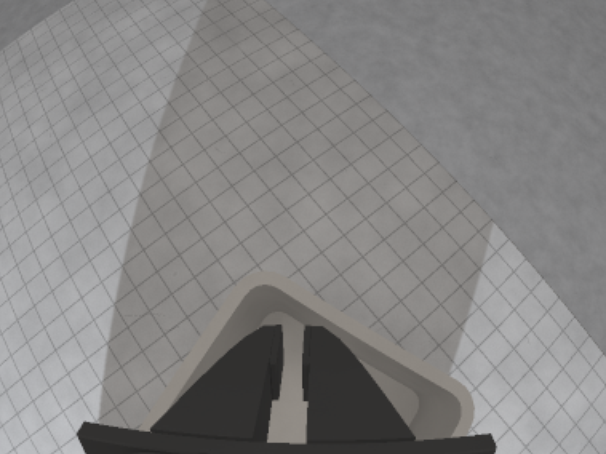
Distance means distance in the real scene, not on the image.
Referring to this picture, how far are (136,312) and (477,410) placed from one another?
227 mm

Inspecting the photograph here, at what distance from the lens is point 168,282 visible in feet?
0.885

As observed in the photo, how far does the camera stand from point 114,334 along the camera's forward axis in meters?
0.258

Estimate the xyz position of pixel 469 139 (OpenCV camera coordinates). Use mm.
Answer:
(488, -258, 1178)

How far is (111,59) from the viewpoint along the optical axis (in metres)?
0.339

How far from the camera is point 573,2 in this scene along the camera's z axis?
1440mm

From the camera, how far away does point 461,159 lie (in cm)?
115.5

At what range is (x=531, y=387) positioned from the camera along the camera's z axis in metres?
0.240

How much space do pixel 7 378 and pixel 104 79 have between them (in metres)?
0.254

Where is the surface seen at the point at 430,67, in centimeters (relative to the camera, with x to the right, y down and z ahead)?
(40.8, -51.6, 127.4)

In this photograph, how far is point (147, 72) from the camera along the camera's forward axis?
0.332m

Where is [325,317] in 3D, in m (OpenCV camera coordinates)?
(0.009, 0.039, 0.182)

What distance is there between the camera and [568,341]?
0.249 meters

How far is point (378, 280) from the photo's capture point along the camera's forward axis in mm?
268
